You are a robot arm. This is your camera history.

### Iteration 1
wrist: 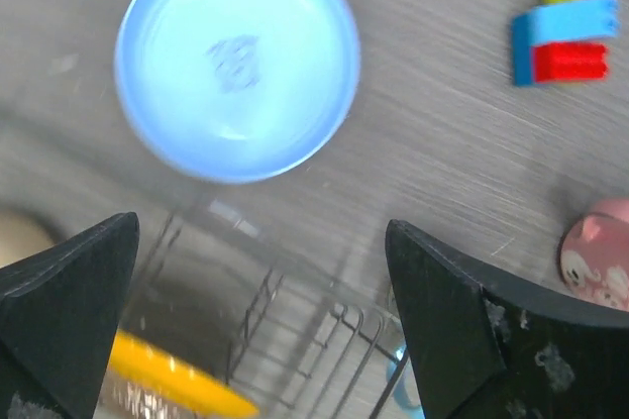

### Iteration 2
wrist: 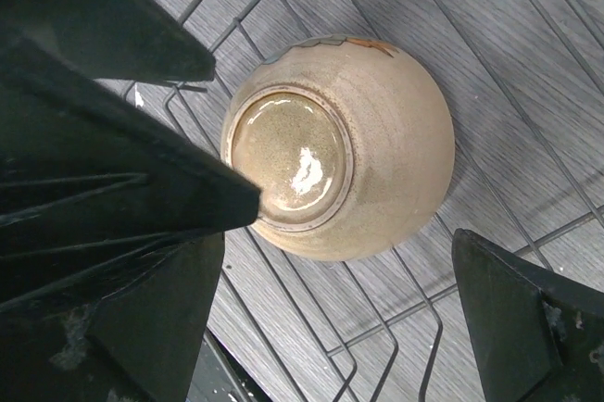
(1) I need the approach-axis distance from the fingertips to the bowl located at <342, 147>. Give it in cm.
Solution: ~2.5 centimetres
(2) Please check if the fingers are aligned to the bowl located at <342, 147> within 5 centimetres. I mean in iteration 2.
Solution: yep
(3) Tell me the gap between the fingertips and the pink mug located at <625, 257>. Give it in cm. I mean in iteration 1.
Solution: ~34.2 centimetres
